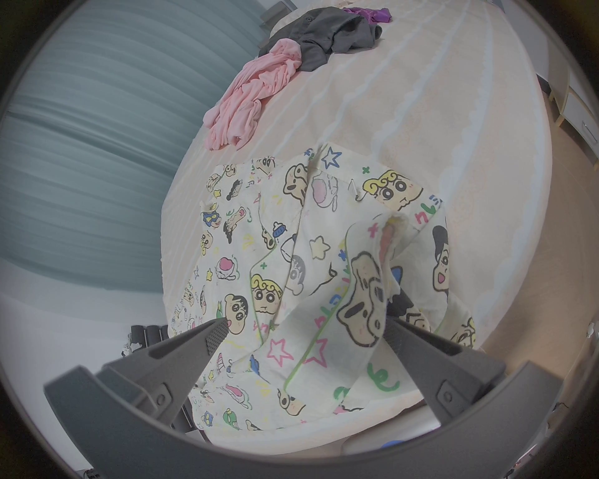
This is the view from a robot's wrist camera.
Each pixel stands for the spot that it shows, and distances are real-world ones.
Input: Measure the straight-line distance from the spot at pixel column 160, row 176 to the spot at pixel column 252, row 122. Answer in a sentence.
Output: I get 1.388 meters.
Input: Estimate how far from the lens the spot at pixel column 251, row 346 is. Tell me briefly.
Output: Roughly 0.168 meters from the viewpoint.
Input: How much further away from here is the spot at pixel column 160, row 176 than the spot at pixel column 252, row 122? Tell me briefly.
Output: 0.777 meters.
Input: Find the distance between the spot at pixel column 371, row 122 and the spot at pixel column 312, row 252. Tell me briefly.
Output: Just about 0.158 meters.
Input: distance camera the spot at pixel column 371, row 122
Tell me briefly.
Output: 0.146 meters.
Input: Looking at this photo, is the spot at pixel column 312, row 252 or the spot at pixel column 374, row 192 farther from where the picture was taken? Answer in a sentence.
Output: That would be the spot at pixel column 312, row 252.
